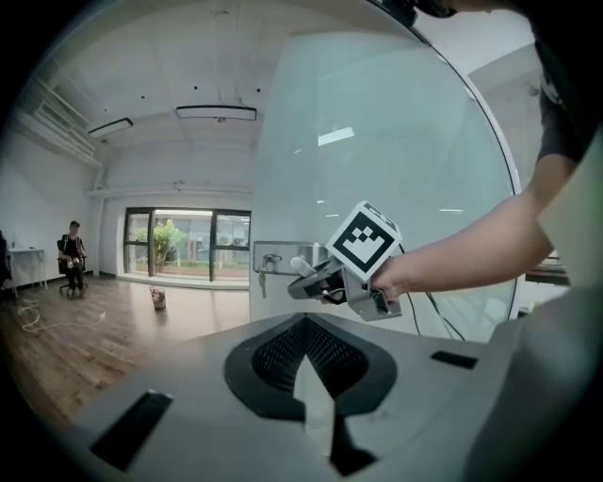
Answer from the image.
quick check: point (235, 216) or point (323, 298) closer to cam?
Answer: point (323, 298)
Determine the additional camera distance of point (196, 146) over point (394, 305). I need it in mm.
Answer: 2327mm
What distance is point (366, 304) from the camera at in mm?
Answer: 174mm
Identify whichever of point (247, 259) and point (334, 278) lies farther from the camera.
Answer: point (247, 259)
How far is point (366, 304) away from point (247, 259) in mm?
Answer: 3550mm
